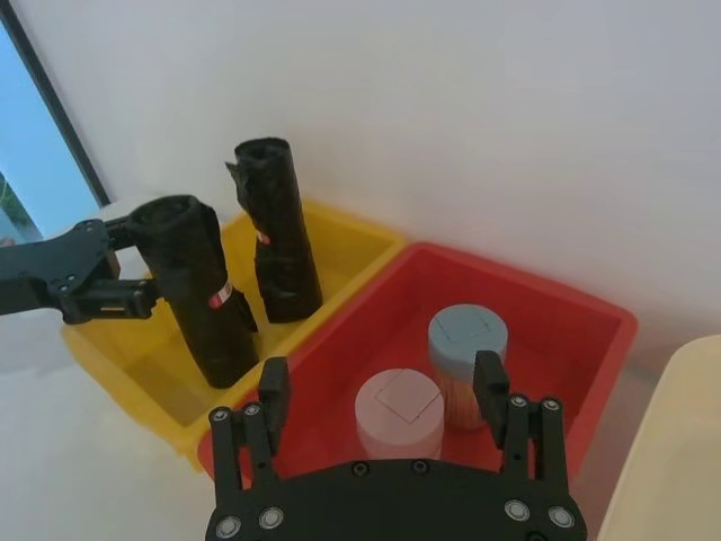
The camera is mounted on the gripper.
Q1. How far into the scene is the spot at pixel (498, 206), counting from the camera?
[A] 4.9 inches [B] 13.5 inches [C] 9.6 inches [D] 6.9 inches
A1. B

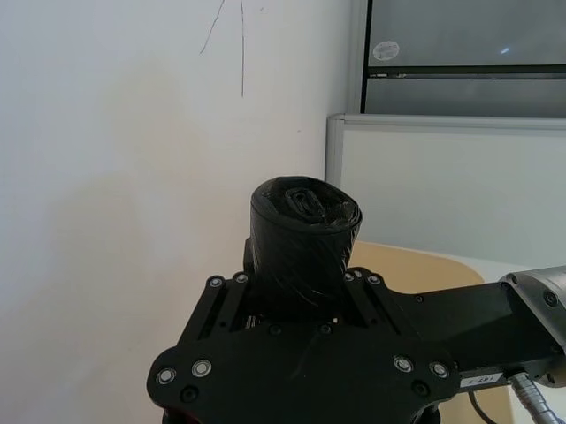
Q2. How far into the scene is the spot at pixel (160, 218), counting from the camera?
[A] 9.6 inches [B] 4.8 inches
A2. A

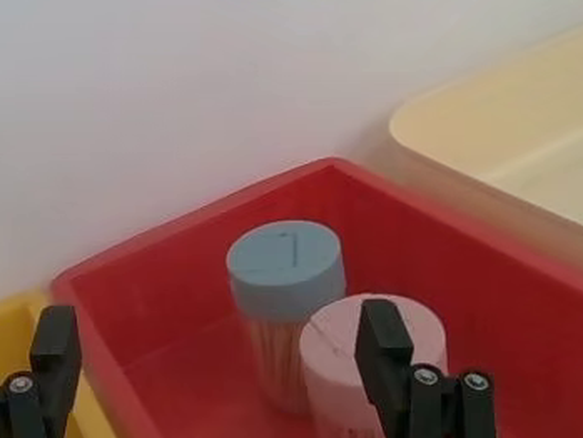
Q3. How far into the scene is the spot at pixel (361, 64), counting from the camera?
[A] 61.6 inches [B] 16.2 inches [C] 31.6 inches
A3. B

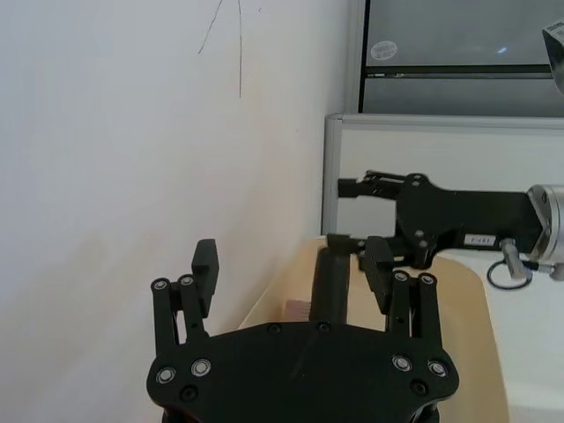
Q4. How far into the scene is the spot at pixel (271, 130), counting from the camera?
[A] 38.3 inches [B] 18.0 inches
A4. B

